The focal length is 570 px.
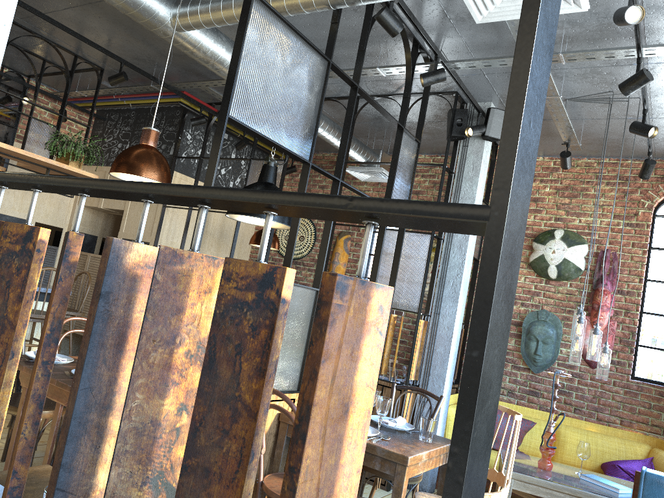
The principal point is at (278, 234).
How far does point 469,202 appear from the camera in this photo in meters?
4.86

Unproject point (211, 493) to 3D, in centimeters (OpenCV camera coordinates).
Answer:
(-5, 19, 42)

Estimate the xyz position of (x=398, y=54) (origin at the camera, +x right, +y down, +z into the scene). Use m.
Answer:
(0.92, -1.38, 4.39)

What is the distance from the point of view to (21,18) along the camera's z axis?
16.9 ft

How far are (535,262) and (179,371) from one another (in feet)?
19.6

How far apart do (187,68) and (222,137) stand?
3.31 meters

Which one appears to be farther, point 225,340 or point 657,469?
point 657,469

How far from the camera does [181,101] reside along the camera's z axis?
6.28 metres

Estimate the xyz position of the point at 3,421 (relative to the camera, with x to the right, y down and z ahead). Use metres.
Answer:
(-0.29, 0.20, 0.62)

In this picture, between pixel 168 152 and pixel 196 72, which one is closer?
pixel 196 72

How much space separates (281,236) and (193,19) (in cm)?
435

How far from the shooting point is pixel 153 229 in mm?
6607

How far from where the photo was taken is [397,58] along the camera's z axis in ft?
14.6

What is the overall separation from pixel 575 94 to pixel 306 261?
3.86m

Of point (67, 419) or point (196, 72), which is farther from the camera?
point (196, 72)

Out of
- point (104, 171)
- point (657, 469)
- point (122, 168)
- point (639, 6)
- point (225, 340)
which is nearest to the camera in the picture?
point (225, 340)

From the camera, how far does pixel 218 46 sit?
4.09 meters

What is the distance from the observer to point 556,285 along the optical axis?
18.8 ft

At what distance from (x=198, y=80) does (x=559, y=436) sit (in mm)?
4671

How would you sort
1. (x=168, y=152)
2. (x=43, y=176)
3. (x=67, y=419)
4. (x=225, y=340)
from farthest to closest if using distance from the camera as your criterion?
1. (x=168, y=152)
2. (x=43, y=176)
3. (x=67, y=419)
4. (x=225, y=340)

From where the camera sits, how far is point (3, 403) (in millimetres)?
613

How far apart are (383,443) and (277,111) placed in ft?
5.72

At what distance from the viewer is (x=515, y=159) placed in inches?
13.0
